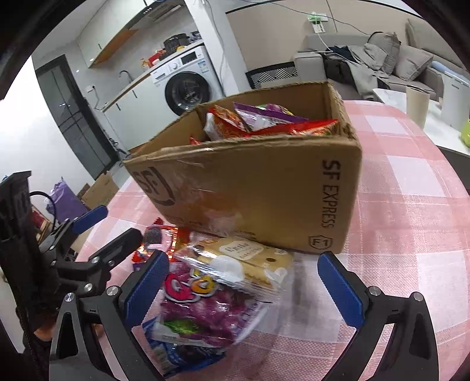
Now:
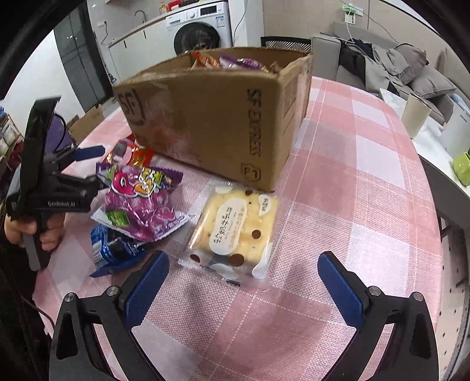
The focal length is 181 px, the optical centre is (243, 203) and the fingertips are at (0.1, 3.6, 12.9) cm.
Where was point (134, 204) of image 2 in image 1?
[200, 309]
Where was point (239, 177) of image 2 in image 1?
[305, 246]
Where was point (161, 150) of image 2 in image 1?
[201, 228]
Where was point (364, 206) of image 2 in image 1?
[420, 232]
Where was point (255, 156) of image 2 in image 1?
[328, 228]
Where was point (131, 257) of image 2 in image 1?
[205, 358]
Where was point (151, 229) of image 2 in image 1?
[227, 330]
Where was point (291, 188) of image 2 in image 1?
[354, 240]
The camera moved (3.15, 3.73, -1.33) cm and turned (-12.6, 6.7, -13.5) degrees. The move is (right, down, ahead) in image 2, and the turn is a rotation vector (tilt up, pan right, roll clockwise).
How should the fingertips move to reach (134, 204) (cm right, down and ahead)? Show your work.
In image 1: (200, 309)
Lens distortion: too large to triangulate
Depth ≈ 12.5 cm
Right of the camera ≈ -8.6 cm
Down from the camera ≈ 0.1 cm
Offset = (right, down, depth) − fingertips = (-8.6, 0.1, 12.5) − (0.1, 3.6, 12.9) = (-8.7, -3.5, -0.4) cm
Between the fingers? no
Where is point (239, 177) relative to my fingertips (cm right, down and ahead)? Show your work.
In image 1: (305, 246)
Lens distortion: too large to triangulate
Depth ≈ 16.7 cm
Right of the camera = (x − centre x) × depth ÷ focal length = (239 − 243) × 16.7 ÷ 181 = -0.4 cm
Down from the camera = (y − centre y) × depth ÷ focal length = (177 − 203) × 16.7 ÷ 181 = -2.4 cm
Offset = (right, down, depth) − fingertips = (-0.4, -2.4, 16.7) − (0.1, 3.6, 12.9) = (-0.5, -6.0, 3.8) cm
Between the fingers? no
